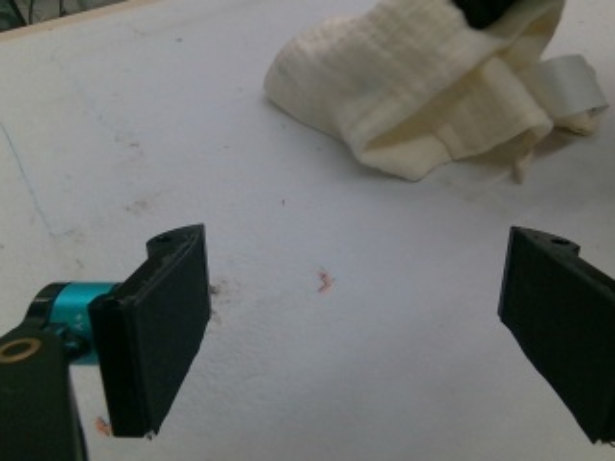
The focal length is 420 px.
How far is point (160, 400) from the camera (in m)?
0.076
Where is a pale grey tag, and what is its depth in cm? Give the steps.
Position in the image: (569, 81)
Opposite edges: (550, 59), (576, 113)
Apparent size = sqrt((576 - 550)**2 + (113 - 59)**2) = 60 px
Real size ~ 3.4 cm
Depth = focal length * real size / apparent size = 420 * 3.4 / 60 = 23.8 cm
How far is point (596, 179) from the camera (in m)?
0.229
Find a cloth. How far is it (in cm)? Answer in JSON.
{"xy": [418, 87], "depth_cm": 21.5}
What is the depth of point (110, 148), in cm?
25.3
